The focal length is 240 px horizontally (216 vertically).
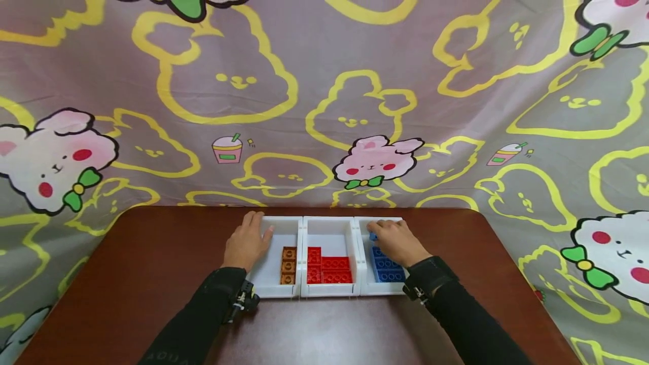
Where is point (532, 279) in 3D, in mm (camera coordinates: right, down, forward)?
(488, 257, 581)

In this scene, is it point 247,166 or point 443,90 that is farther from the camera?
point 247,166

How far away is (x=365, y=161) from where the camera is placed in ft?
1.815

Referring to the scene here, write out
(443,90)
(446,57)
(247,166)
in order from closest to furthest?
(446,57), (443,90), (247,166)

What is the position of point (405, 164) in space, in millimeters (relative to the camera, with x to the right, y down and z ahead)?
(184, -48, 581)

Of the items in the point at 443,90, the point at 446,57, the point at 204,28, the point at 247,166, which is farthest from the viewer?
the point at 247,166

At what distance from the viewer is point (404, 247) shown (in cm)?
45.2

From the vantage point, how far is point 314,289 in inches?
19.13

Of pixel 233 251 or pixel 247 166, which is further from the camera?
pixel 247 166

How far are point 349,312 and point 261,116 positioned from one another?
45.6cm

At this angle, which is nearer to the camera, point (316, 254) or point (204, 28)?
point (204, 28)

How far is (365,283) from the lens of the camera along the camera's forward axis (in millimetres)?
495

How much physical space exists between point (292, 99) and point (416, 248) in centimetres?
36.8

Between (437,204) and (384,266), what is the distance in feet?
0.978

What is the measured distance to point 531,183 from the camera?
1.842 ft

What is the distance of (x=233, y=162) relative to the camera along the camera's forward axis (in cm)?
50.0

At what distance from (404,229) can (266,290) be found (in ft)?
1.011

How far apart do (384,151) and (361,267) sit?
0.274 meters

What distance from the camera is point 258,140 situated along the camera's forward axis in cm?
47.2

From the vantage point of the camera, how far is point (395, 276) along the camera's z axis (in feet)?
1.757

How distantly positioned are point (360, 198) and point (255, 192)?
28.5cm

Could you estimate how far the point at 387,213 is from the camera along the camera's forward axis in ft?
2.537

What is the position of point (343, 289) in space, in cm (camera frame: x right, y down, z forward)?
(3.0, 24.1, 49.5)
